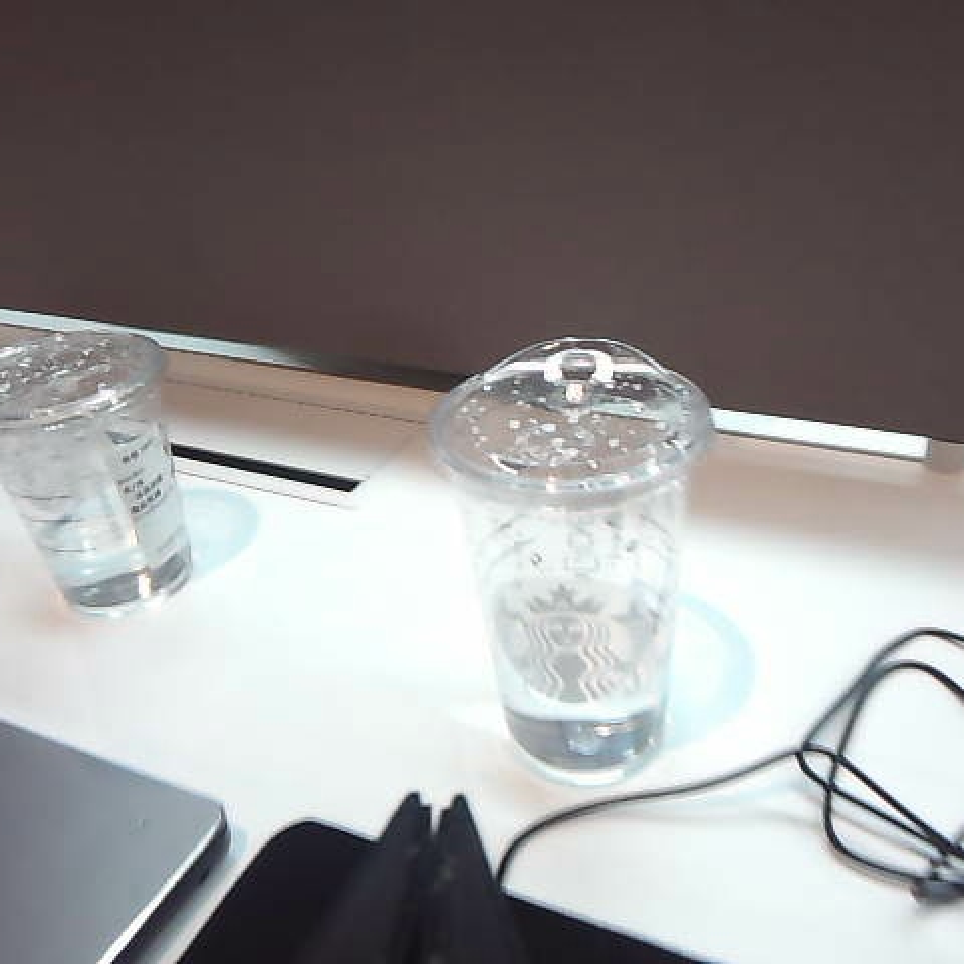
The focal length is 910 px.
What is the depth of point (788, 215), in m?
0.478
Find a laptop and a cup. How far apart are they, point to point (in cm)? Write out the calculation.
Laptop: pixel (25, 852), depth ~ 32.1 cm
Cup: pixel (61, 410), depth ~ 39.8 cm
Offset in the image plane ~ 16.2 cm
Depth offset = 39.8 - 32.1 = 7.7 cm
Straight-line distance = sqrt(offset in the image plane**2 + depth offset**2) = sqrt(16.2**2 + 7.7**2) = 17.9 cm
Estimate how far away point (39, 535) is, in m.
0.444
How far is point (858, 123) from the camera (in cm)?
44.0
